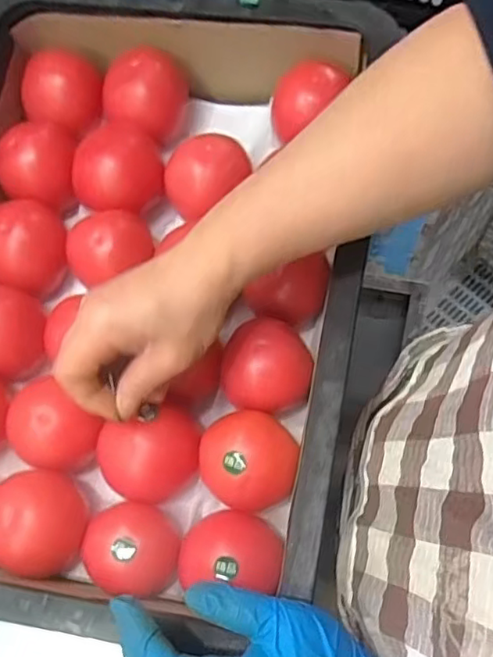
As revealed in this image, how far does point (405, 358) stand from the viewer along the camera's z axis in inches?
18.27

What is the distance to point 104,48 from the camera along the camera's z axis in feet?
1.829

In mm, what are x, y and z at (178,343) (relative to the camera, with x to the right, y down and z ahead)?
(-41, 11, 369)

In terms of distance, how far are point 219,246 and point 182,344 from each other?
0.199 feet

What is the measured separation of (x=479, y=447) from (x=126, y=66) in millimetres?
422

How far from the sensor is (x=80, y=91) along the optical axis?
0.559m

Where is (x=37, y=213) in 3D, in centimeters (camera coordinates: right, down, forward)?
(-16.5, -8.6, 50.2)

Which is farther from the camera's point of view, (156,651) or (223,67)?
(223,67)

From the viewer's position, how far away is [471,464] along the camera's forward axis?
0.282m

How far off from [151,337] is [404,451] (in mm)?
169

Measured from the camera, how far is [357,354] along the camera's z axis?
1063 millimetres

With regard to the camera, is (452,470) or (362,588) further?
(362,588)

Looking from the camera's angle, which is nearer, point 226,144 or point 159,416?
point 159,416

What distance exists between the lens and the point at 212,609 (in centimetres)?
30.4

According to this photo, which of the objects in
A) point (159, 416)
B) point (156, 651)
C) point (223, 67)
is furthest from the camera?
point (223, 67)

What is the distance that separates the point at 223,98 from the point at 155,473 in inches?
13.93

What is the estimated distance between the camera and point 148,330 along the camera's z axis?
362mm

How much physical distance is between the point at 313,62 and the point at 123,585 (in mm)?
423

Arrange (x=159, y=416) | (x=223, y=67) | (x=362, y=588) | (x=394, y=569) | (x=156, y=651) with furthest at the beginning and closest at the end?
(x=223, y=67)
(x=159, y=416)
(x=362, y=588)
(x=394, y=569)
(x=156, y=651)

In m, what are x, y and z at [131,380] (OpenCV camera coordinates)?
(-0.073, 0.035, 0.385)

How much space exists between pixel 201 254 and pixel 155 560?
0.677 ft

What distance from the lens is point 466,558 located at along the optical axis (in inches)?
10.29

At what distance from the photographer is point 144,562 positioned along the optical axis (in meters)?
0.391
